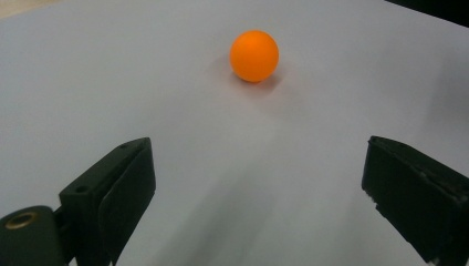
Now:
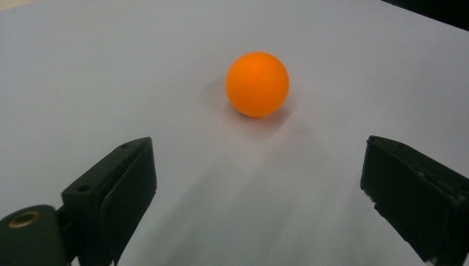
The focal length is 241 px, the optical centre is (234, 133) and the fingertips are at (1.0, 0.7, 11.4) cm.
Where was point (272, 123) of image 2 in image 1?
[267, 87]
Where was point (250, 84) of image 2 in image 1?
[249, 54]
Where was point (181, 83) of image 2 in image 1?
[193, 60]
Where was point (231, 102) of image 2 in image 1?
[234, 71]
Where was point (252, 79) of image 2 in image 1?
[250, 50]
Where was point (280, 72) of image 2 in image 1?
[272, 46]
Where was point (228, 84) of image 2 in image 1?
[231, 57]
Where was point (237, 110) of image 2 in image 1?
[239, 77]
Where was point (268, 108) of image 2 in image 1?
[263, 74]
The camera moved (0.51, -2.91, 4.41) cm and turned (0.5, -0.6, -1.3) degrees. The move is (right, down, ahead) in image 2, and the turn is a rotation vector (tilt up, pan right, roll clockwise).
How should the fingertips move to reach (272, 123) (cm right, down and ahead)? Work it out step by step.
Same point in image 1: (267, 87)
Lens distortion: small
Without the rotation = (267, 87) rotated by (-0.5, 0.6, 1.3) degrees = (271, 90)
Shift in y = 90 - 123 = -33 px
Pixels from centre = 90 - 133 = -43 px
Depth = (focal length · move down - pixels from centre · move ahead) / shift = (241 · (-2.91) - (-43) · 4.41) / (-33) = (-701.31 - (-189.63)) / (-33) = -511.68 / (-33) = 15.5 cm
Right of the camera = (x - centre x) · depth / focal length = (272 - 234) · 15.5 / 241 = 2.4 cm
Down from the camera = (y - centre y) · depth / focal length = (123 - 133) · 15.5 / 241 = -0.6 cm
From the fingertips = (right, down, depth) - fingertips = (2.4, -0.6, 15.5) - (1.0, 0.7, 11.4) = (1.4, -1.3, 4.1) cm
If I closed now, would that point be between the fingertips? no
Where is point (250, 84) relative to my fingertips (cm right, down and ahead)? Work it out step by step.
Same point in image 1: (249, 54)
Lens distortion: small
Without the rotation = (249, 54) rotated by (-0.5, 0.6, 1.3) degrees = (253, 57)
Shift in y = 57 - 84 = -27 px
Pixels from centre = 57 - 133 = -76 px
Depth = (focal length · move down - pixels from centre · move ahead) / shift = (241 · (-2.91) - (-76) · 4.41) / (-27) = (-701.31 - (-335.16)) / (-27) = -366.15 / (-27) = 13.6 cm
Right of the camera = (x - centre x) · depth / focal length = (250 - 234) · 13.6 / 241 = 0.9 cm
Down from the camera = (y - centre y) · depth / focal length = (84 - 133) · 13.6 / 241 = -2.8 cm
From the fingertips = (right, down, depth) - fingertips = (0.9, -2.8, 13.6) - (1.0, 0.7, 11.4) = (-0.1, -3.5, 2.2) cm
If I closed now, would that point be between the fingertips? no
